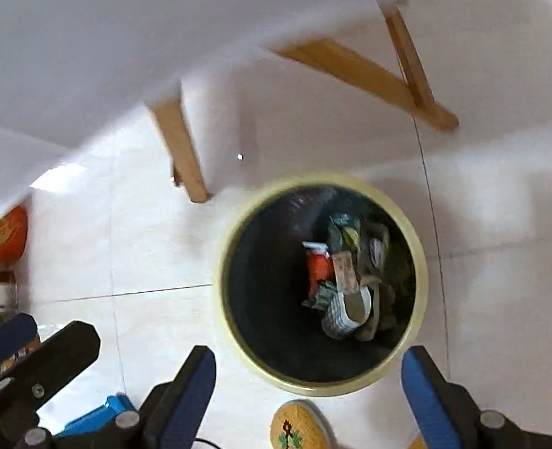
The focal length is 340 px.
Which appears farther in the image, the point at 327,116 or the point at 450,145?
the point at 327,116

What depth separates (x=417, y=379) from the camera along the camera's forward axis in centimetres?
8.9

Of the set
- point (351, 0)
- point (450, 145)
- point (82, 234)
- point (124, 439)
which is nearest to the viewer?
point (124, 439)

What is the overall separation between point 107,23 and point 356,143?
0.554 meters

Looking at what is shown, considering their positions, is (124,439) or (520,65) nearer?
(124,439)

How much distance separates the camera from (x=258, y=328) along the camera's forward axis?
0.394m

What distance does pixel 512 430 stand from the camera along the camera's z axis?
2.19 inches

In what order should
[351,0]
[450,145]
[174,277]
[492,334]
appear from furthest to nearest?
[174,277], [450,145], [492,334], [351,0]

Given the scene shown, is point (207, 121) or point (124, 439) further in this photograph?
point (207, 121)

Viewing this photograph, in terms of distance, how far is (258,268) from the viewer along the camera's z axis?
0.435 m

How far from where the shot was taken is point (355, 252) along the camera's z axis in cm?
43.8

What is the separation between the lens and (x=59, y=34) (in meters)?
0.079

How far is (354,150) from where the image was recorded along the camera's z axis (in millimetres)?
593

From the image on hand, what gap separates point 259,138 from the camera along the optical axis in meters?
0.678

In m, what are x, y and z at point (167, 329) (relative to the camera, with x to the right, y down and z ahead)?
(-0.247, 0.228, 0.714)

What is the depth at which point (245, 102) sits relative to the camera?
709 millimetres

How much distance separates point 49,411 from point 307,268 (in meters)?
1.165

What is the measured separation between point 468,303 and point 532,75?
0.454 m

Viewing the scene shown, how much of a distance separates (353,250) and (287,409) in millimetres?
303

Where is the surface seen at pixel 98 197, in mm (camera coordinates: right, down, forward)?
(-507, -88, 884)

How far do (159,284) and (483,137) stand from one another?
72.4cm

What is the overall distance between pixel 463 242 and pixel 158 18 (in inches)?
21.10

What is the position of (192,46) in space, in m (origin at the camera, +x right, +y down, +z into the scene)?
(-0.031, -0.063, 0.107)
